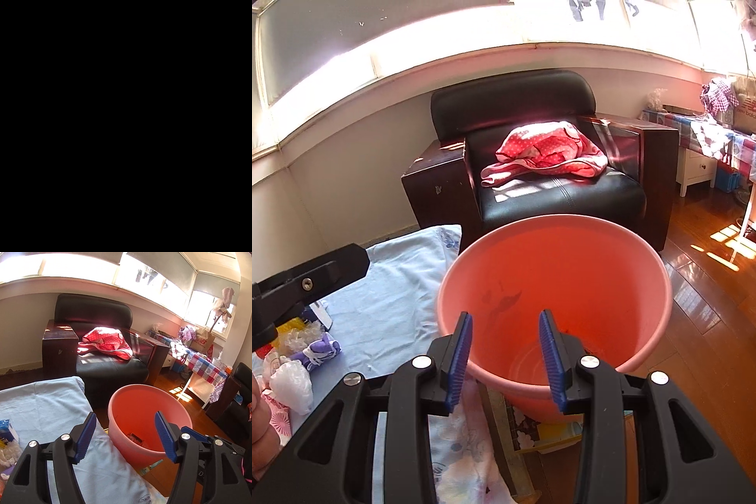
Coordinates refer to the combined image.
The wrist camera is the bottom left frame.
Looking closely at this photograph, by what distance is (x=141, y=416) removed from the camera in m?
0.400

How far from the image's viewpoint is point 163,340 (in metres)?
1.565

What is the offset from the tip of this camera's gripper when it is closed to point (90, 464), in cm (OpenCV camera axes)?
(-6.5, 11.4, 4.0)

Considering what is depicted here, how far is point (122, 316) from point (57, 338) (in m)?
0.843

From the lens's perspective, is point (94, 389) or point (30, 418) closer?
point (30, 418)

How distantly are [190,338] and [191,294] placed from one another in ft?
4.007

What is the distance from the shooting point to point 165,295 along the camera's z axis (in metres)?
1.528

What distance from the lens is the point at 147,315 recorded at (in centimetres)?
154.5

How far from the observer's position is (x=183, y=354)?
4.505 feet

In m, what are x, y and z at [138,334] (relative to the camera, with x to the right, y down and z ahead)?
(0.107, -0.372, 0.982)

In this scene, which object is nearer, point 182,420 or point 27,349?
point 182,420

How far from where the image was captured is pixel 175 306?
1.751m

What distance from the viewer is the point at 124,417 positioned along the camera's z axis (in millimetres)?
393

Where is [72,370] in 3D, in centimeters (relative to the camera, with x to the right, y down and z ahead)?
(-28.1, -4.3, 59.1)

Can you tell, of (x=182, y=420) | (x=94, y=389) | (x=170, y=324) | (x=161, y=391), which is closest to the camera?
(x=182, y=420)

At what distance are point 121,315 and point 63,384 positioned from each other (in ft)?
3.458

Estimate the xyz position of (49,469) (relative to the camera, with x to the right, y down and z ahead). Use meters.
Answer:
(-0.135, 0.159, 0.130)

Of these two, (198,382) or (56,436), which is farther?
(198,382)

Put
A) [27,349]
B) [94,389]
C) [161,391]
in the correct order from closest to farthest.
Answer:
[161,391] < [94,389] < [27,349]

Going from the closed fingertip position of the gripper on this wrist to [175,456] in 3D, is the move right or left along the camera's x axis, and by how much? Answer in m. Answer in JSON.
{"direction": "right", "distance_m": 0.032}

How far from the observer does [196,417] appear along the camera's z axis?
1.106 meters

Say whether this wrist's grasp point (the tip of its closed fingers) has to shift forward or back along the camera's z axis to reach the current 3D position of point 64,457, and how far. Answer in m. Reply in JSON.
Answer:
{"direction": "back", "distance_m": 0.077}

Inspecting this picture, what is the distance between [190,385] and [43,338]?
5.255 ft

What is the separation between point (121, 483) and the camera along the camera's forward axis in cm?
14.4

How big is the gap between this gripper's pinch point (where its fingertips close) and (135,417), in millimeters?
294

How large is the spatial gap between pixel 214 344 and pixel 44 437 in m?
2.301

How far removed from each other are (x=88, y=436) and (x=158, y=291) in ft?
6.478
